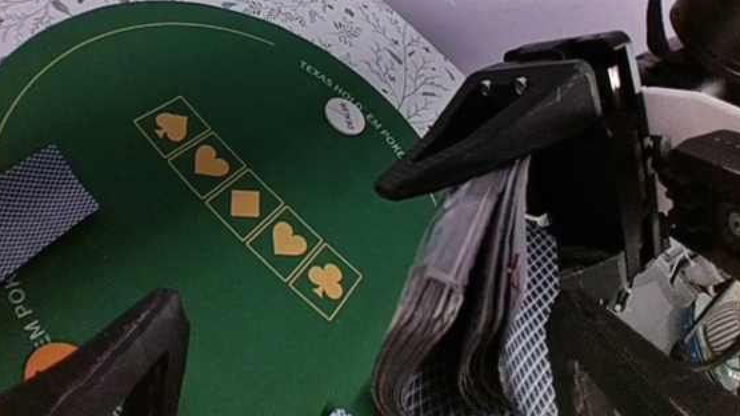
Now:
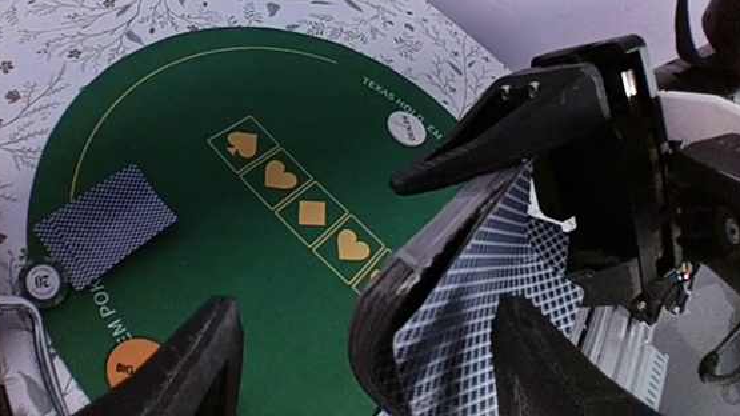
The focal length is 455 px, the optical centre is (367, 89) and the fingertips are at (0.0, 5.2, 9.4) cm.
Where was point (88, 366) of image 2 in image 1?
[4, 373]
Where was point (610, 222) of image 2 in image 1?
[592, 216]
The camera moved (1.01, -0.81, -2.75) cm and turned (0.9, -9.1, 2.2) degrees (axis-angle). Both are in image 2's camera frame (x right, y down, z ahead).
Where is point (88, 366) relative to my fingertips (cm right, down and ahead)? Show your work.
Same point in image 1: (4, 373)
Lens distortion: too large to triangulate
Estimated depth ~ 22.5 cm
Right of the camera ~ -18.5 cm
Down from the camera ~ 18.4 cm
From the fingertips = (right, down, depth) - fingertips = (-18.5, 18.4, 22.5) - (0.0, 5.2, 9.4) = (-18.5, 13.2, 13.1) cm
Between the fingers? no
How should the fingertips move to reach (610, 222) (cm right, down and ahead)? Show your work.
Same point in image 1: (592, 216)
Lens distortion: noticeable, but triangulation still works here
Corrected for the turn = (592, 216) rotated by (-0.9, 9.1, -2.2) degrees = (697, 226)
Shift in x = 697 - 610 = 87 px
Pixels from centre = 697 - 367 = 330 px
Depth = (focal length * move right - pixels from centre * move ahead) / shift = (455 * 1.01 - 330 * (-2.75)) / 87 = (459.55 - (-907.5)) / 87 = 1367.05 / 87 = 15.7 cm
Right of the camera ~ 9.6 cm
Down from the camera ~ 5.2 cm
From the fingertips = (right, down, depth) - fingertips = (9.6, 5.2, 15.7) - (0.0, 5.2, 9.4) = (9.6, 0.0, 6.3) cm
Between the fingers? no
